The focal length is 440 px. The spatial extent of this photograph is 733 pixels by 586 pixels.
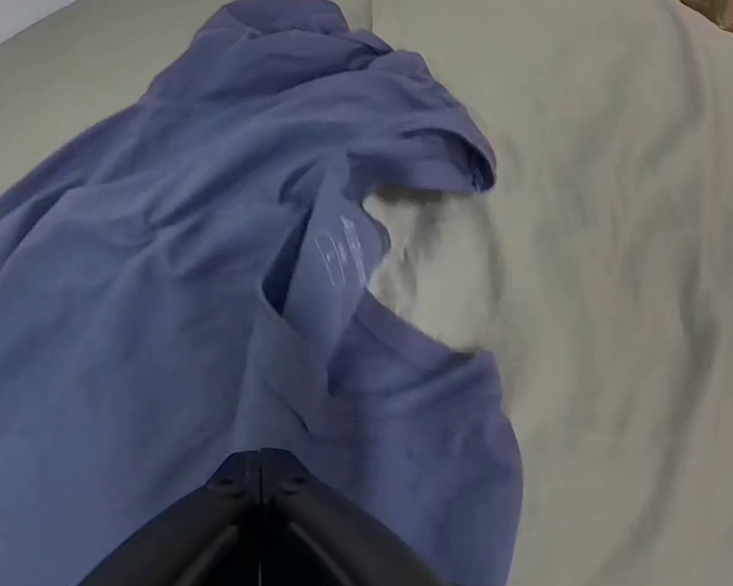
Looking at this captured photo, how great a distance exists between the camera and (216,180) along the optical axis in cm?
22.1

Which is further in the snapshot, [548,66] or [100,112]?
[100,112]

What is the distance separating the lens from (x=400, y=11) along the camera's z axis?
0.329m

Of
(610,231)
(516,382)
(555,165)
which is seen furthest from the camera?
(555,165)

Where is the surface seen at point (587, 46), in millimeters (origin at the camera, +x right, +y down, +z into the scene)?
(184, -183, 282)

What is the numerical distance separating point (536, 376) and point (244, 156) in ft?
0.598

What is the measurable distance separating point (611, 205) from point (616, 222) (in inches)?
0.43

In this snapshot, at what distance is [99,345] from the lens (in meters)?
0.187

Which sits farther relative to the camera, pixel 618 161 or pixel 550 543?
pixel 618 161

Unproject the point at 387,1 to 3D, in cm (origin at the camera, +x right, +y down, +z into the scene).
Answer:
(3.4, -26.3, 34.3)

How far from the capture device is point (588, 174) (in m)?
0.219

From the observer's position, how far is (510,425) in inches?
6.40

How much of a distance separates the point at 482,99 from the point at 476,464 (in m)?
0.212

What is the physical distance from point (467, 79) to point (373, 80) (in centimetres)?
6.9

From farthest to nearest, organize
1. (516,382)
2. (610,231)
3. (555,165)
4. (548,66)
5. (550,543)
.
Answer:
(548,66)
(555,165)
(610,231)
(516,382)
(550,543)

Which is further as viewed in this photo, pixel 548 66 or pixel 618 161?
pixel 548 66

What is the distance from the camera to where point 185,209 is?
0.218 metres

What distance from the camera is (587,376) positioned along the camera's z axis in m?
0.169

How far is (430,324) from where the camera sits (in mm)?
187

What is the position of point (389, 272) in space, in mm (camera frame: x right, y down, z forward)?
(11, -9, 201)

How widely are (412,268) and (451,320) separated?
0.103 ft

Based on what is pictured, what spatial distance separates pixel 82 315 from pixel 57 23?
720 millimetres

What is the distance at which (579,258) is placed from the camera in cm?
19.6
